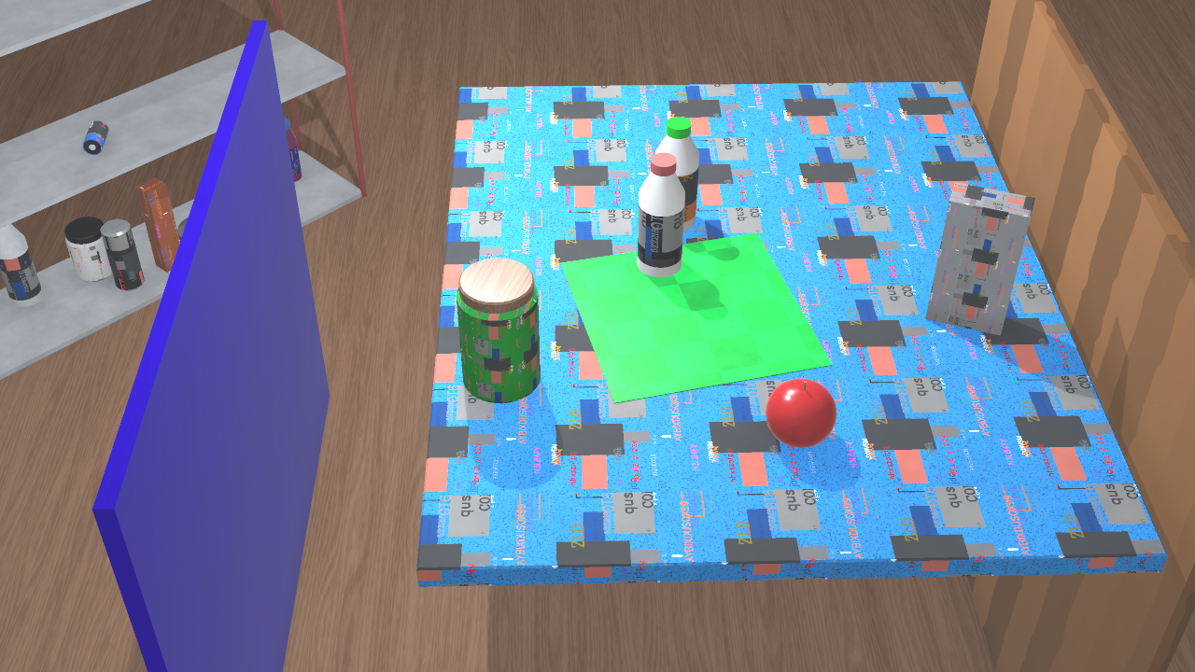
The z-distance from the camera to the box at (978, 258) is 5.1 ft.
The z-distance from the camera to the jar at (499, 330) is 4.8 ft.
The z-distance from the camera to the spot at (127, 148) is 8.2 ft.
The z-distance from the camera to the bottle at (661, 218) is 5.4 ft.
